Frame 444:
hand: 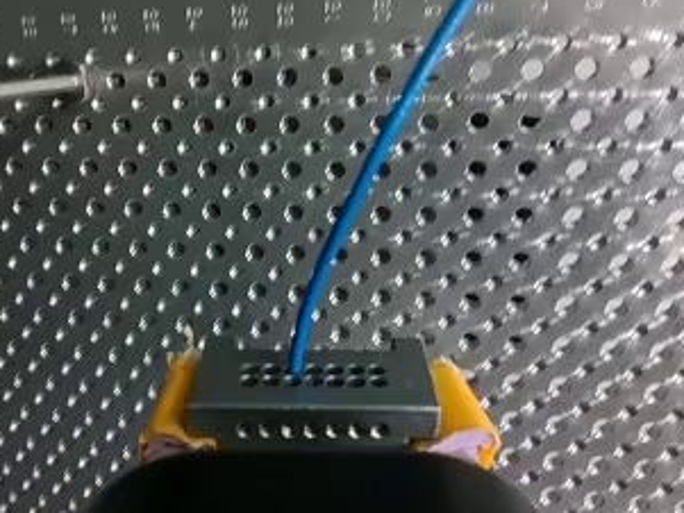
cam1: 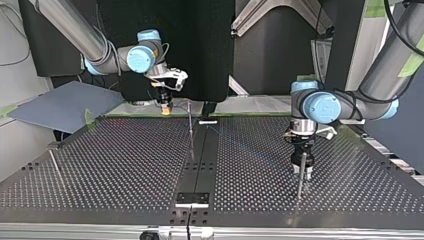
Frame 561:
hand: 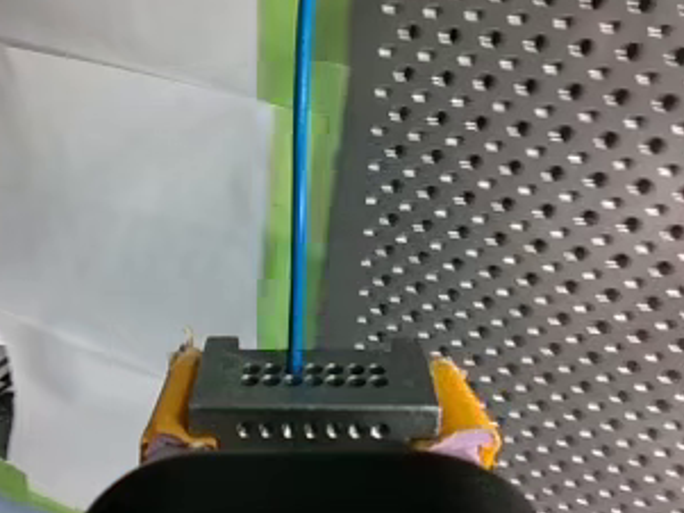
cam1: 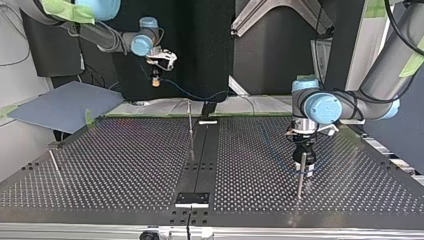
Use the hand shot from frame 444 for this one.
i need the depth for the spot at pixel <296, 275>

322mm

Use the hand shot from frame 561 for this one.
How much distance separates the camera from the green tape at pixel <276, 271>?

434mm

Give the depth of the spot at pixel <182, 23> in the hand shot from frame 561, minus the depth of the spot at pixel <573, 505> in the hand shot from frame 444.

50mm

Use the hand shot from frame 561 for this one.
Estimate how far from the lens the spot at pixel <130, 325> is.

517mm

